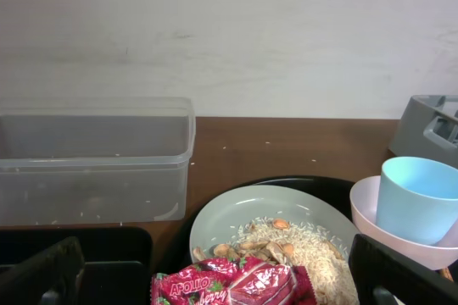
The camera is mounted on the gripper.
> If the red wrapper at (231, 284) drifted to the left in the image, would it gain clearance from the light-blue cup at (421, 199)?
yes
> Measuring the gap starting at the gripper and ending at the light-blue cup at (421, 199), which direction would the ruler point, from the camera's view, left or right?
right
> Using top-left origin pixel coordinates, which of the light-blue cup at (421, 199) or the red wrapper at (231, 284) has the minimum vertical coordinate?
the light-blue cup
